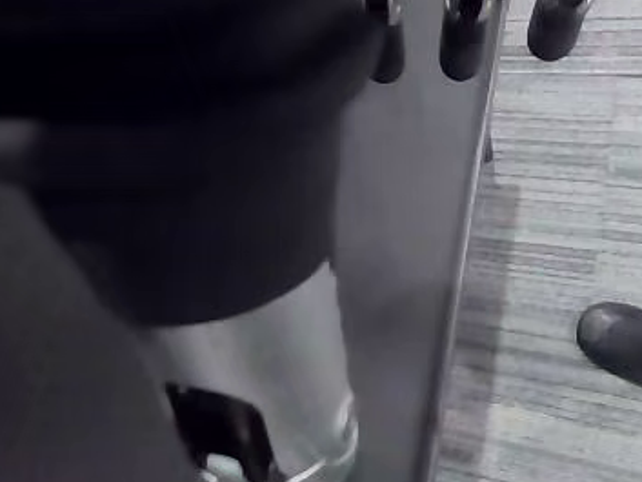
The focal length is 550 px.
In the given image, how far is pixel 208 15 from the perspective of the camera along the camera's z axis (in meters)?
0.048

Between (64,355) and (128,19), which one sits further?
(64,355)

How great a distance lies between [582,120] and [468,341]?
11.19 inches

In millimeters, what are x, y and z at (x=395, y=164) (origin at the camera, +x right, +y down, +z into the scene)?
(32, -33, 227)

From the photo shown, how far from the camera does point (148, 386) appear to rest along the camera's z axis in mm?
97

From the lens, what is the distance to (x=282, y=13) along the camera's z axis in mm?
52

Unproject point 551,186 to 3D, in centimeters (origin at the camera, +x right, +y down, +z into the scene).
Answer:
(26.3, -6.3, 59.4)

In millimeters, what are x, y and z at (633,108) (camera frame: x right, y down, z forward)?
(351, -150, 573)

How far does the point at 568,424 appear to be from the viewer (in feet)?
1.784

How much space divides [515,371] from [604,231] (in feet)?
0.589

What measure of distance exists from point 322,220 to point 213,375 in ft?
0.072

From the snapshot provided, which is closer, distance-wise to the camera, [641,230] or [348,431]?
[348,431]

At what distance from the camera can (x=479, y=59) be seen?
16.9 cm

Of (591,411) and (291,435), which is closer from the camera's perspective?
(291,435)

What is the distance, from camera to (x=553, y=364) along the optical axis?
1.835 feet

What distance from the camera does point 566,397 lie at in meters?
0.549

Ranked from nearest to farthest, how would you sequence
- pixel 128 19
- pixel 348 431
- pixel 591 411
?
pixel 128 19
pixel 348 431
pixel 591 411

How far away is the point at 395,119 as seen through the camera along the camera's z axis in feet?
0.715

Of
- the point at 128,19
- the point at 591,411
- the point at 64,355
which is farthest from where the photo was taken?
the point at 591,411

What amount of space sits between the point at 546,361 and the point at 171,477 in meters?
0.517

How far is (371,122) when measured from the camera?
20.2 cm

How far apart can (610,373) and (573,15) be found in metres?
0.498
